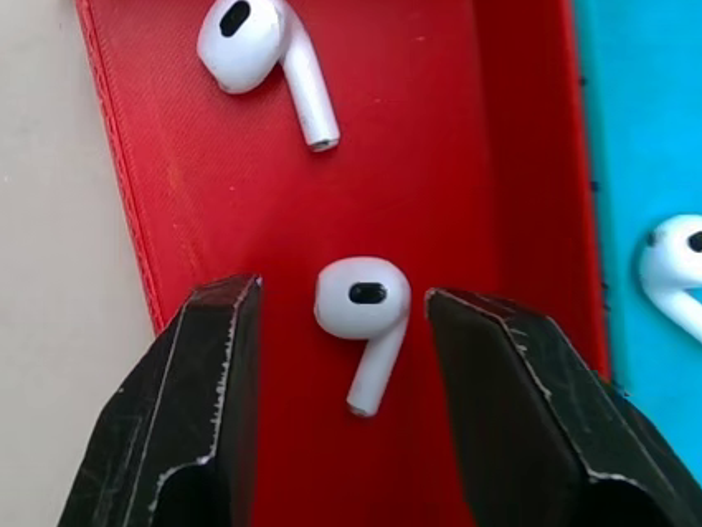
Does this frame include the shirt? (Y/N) N
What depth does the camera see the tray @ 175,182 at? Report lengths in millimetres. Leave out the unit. 117
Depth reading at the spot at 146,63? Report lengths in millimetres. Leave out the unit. 113
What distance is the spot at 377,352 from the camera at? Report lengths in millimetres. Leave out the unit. 123
